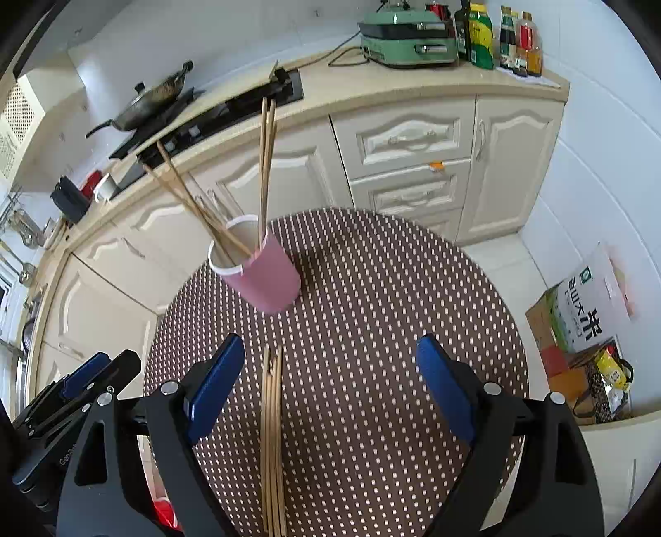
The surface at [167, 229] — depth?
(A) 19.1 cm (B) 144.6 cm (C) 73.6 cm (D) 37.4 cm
(C)
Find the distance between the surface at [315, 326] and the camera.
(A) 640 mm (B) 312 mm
(B)
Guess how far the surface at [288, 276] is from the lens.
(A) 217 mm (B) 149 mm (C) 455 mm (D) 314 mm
(D)
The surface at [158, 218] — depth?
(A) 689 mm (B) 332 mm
(A)
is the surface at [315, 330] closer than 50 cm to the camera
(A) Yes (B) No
(A)
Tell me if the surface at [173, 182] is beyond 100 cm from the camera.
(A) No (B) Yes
(A)
